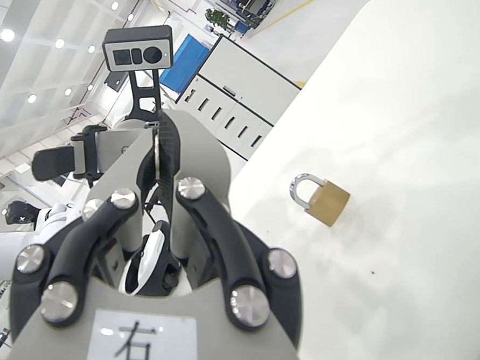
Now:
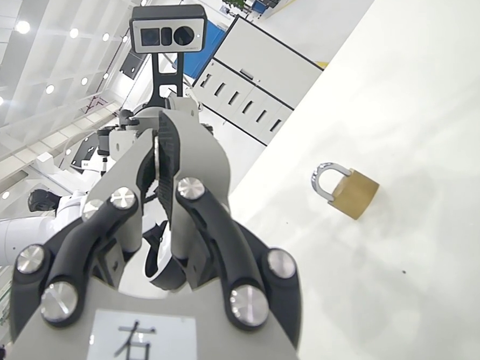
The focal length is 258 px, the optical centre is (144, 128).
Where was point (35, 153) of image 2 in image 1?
[13, 164]
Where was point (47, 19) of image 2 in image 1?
[32, 28]
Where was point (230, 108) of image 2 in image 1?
[213, 123]
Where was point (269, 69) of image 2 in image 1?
[249, 86]
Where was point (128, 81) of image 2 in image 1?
[112, 93]
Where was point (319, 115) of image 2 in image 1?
[295, 131]
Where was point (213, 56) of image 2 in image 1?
[198, 72]
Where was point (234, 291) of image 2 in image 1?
on the gripper
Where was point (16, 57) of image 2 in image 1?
[0, 64]
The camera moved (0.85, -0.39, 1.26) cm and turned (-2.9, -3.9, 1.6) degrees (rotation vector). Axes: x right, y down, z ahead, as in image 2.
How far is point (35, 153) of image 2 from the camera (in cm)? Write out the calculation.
In image 1: (13, 164)
Lens distortion: small
Corrected for the turn = (13, 164) rotated by (2.9, 3.9, -1.6) degrees = (36, 153)
Shift in x = 36 − 35 = 1 px, too small to triangulate
Depth ≈ 557.9 cm
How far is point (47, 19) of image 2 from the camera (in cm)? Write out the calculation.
In image 1: (32, 28)
Lens distortion: small
Corrected for the turn = (32, 28) rotated by (2.9, 3.9, -1.6) degrees = (47, 19)
Shift in x = 47 − 47 = 0 px, too small to triangulate
Depth ≈ 429.0 cm
